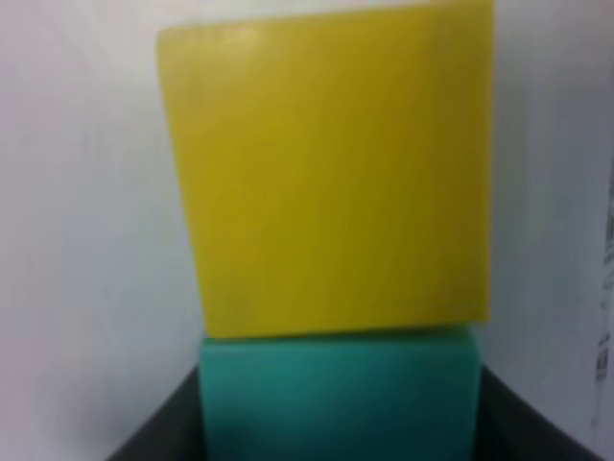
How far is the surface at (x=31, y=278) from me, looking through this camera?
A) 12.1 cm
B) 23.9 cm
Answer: A)
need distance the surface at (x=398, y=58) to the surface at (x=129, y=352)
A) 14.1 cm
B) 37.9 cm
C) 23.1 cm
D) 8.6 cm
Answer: D)
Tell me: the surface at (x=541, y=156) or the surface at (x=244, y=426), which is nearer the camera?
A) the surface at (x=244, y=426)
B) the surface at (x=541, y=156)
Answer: A)
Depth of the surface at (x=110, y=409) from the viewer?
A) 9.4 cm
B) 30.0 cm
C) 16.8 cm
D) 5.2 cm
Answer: A)
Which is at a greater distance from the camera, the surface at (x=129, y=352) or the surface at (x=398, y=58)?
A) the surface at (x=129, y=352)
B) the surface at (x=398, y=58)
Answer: A)
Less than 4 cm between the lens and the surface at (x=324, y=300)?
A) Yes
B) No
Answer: B)
